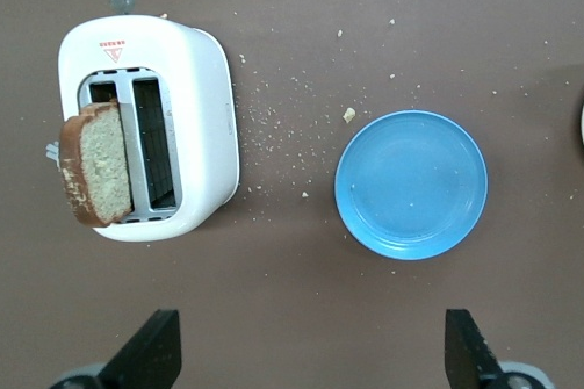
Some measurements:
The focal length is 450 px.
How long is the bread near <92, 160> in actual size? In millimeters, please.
105
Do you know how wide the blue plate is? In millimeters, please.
198
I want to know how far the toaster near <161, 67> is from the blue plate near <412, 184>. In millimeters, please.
341
